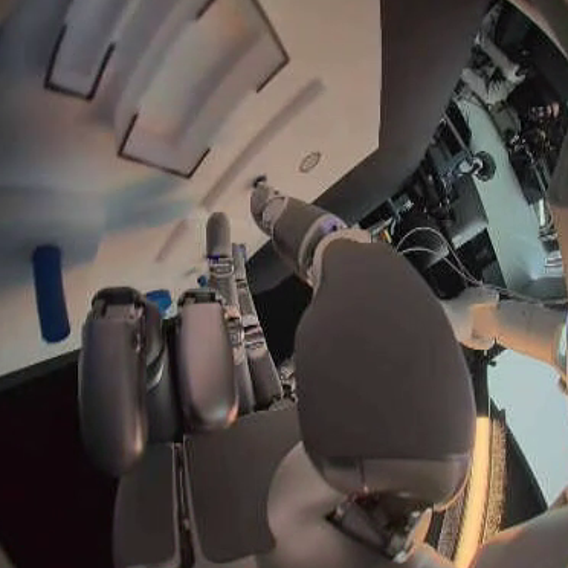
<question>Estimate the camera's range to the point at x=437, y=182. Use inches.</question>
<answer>Its depth is about 18.5 inches.</answer>
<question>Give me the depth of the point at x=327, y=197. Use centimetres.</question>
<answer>I'd say 29.6 centimetres.</answer>
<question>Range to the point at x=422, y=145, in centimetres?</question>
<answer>Roughly 31.9 centimetres.</answer>
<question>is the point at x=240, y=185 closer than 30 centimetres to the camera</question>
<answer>Yes.</answer>
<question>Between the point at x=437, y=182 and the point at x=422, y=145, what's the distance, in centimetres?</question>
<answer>Roughly 22.9 centimetres.</answer>
